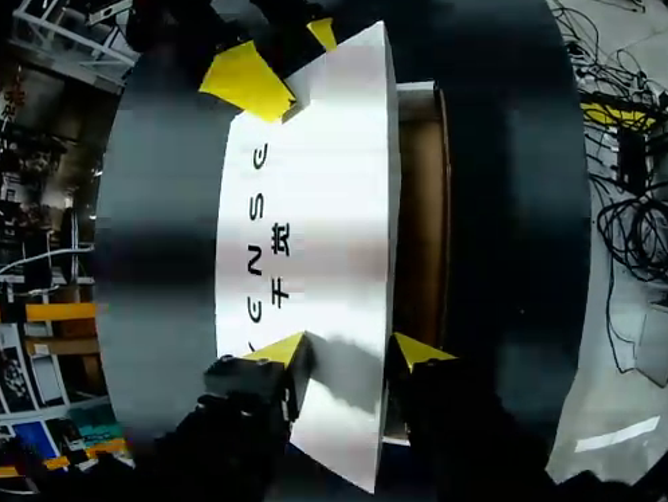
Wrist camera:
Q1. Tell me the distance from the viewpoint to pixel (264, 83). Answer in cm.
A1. Roughly 9.8 cm.

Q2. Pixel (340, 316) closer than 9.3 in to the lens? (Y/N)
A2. Y.

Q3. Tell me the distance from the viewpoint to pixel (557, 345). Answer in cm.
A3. Estimated at 12.3 cm.

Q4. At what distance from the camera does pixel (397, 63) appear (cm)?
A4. It's roughly 16.5 cm from the lens.

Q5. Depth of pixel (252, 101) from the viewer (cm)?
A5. Its depth is about 10.2 cm.

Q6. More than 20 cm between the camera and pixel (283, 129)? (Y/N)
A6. N.

